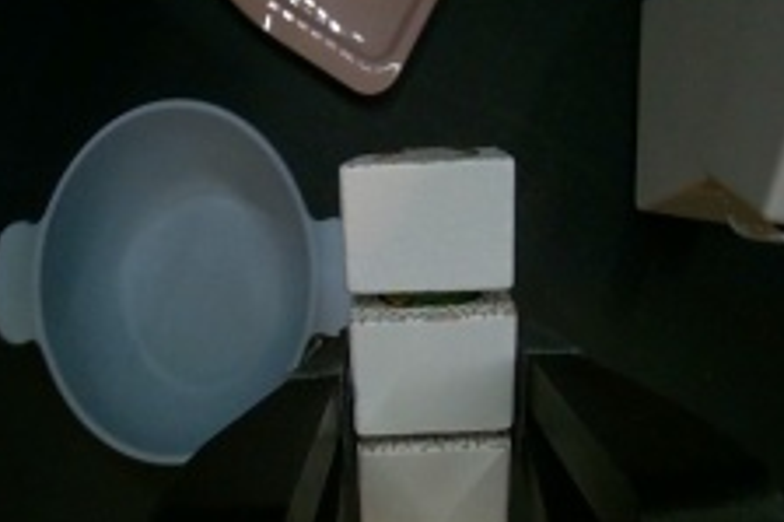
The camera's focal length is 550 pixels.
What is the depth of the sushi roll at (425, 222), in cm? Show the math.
Actual size ≈ 3.3 cm
Edge pixels: (345, 226), (513, 218)
Size in pixels = sqrt((513 - 345)^2 + (226 - 218)^2) = 168 px
Depth = focal length * actual size / size in pixels = 550 * 3.3 / 168 = 10.8 cm
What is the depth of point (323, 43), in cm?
29.7
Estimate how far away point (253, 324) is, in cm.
27.6
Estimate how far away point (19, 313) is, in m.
0.235
